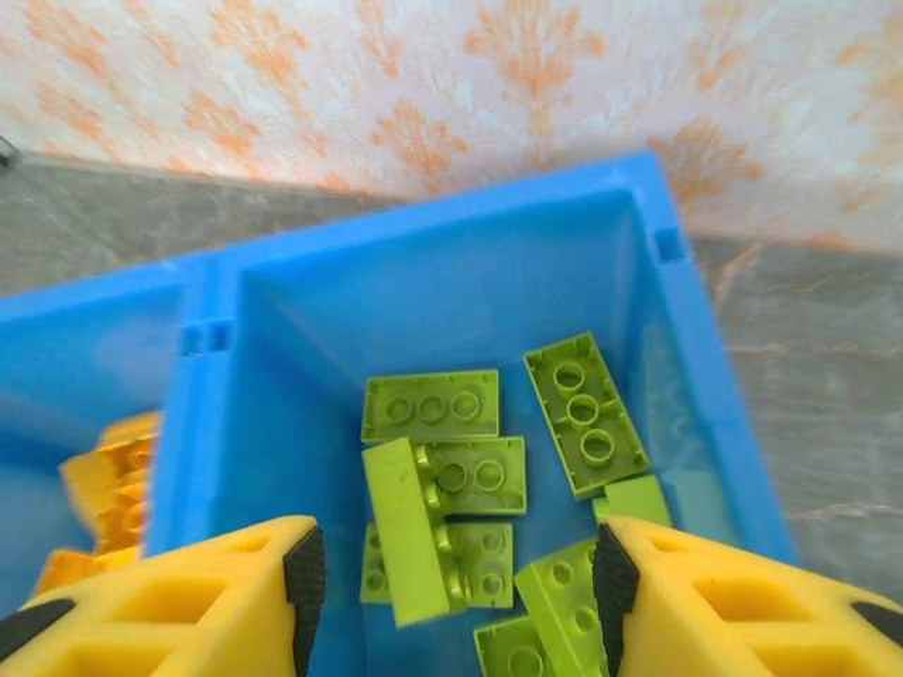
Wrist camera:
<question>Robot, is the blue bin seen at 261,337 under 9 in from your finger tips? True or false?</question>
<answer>True</answer>
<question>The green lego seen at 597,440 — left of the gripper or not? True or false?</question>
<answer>False</answer>
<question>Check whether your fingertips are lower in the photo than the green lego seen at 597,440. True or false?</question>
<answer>True</answer>
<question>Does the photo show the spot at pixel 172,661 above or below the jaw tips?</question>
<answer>Below</answer>
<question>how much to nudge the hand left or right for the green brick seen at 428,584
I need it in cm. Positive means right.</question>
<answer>-1.0</answer>
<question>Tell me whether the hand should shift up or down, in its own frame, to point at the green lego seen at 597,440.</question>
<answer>down</answer>
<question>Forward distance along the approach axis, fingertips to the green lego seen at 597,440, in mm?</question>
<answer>117</answer>
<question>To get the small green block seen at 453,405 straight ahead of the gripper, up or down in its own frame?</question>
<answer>down</answer>
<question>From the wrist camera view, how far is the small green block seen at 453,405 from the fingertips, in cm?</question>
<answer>15.7</answer>
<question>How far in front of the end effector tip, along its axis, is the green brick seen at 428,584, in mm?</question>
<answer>65</answer>
